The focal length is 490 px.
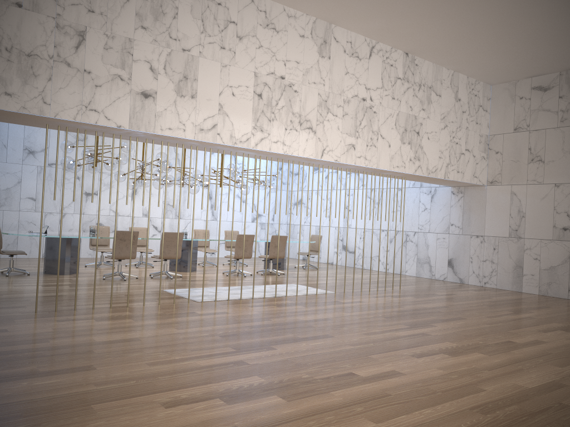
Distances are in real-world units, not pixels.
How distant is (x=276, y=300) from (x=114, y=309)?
8.81 ft

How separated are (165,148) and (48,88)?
9.46 metres

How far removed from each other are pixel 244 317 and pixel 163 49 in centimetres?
397

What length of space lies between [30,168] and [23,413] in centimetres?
1154

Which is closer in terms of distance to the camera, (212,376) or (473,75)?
(212,376)

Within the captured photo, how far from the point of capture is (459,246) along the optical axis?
12747 mm

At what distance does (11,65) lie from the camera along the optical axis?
233 inches

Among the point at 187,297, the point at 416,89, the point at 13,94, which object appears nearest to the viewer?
the point at 13,94

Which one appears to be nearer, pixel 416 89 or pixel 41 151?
pixel 416 89

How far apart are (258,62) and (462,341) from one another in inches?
205

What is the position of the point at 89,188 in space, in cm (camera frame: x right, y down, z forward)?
(-561, -71, 1420)

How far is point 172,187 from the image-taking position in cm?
1575

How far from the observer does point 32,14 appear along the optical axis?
603 cm

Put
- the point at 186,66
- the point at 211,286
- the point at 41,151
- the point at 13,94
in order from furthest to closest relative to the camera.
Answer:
the point at 41,151
the point at 211,286
the point at 186,66
the point at 13,94

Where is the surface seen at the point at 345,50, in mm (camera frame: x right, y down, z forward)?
(1140, -3045, 9233)

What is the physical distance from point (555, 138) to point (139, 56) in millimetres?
9042

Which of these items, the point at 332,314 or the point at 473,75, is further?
the point at 473,75

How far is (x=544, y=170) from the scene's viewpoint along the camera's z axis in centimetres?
1113

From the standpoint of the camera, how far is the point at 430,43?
9691mm

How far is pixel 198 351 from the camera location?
16.2ft

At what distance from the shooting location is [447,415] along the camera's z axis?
3.60 meters

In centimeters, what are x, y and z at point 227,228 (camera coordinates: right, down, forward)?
(-197, 53, 1702)

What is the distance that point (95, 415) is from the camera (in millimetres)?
3263
